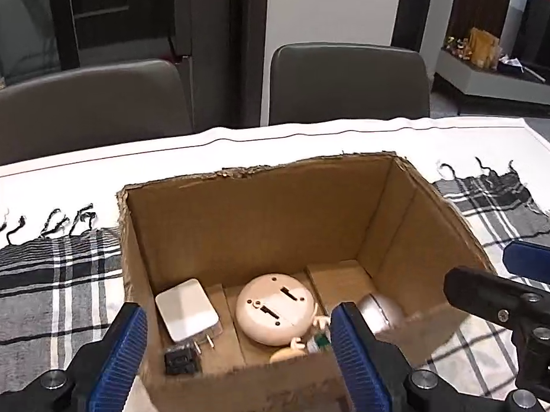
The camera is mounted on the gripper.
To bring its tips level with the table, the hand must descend 0.200 meters.
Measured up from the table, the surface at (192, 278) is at 0.035 meters.
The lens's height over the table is 0.318 meters.
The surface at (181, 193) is 0.140 meters above the table.
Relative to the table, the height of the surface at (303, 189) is 0.124 meters.
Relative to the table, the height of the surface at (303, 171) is 0.143 meters.
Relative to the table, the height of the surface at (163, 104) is 0.044 meters.
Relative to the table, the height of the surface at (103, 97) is 0.065 meters.
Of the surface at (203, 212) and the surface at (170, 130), the surface at (203, 212) is higher.
